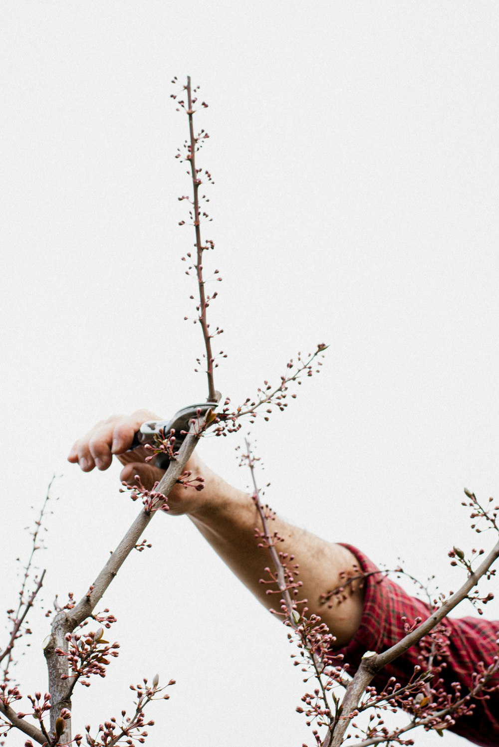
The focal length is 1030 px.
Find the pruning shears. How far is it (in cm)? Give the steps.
Pixel: (169, 427)
Opposite edges: (130, 451), (219, 397)
Apparent size = sqrt((219 - 130)^2 + (451 - 397)^2) = 104 px
Real size ≈ 9.9 cm
Distance from the camera = focal length * real size / apparent size = 1030 * 9.9 / 104 = 98.0 cm
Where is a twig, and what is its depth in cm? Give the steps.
Pixel: (198, 248)
Opposite edges: (187, 76), (210, 400)
Apparent size = sqrt((210 - 187)^2 + (400 - 76)^2) = 325 px
Real size ≈ 29.7 cm
Distance from the camera = focal length * real size / apparent size = 1030 * 29.7 / 325 = 94.1 cm
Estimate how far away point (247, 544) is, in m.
1.338
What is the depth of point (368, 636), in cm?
135.0
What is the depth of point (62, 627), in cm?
78.3
